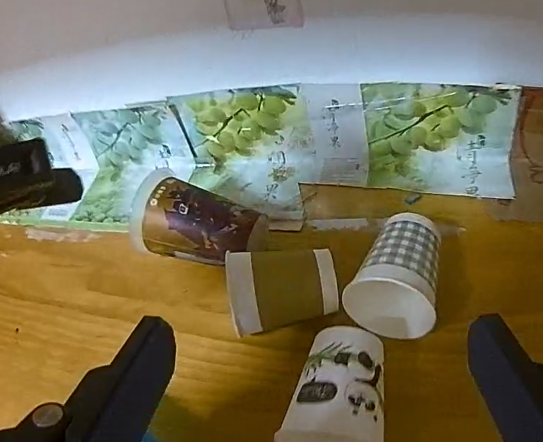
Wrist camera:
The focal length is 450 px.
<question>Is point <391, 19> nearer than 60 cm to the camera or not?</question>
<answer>yes</answer>
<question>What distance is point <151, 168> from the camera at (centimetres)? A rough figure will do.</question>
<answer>It's 56 cm away.</answer>
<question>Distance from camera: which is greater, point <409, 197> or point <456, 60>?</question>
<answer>The more distant is point <409, 197>.</answer>
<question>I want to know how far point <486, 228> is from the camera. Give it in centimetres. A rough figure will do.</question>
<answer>Estimated at 39 cm.</answer>
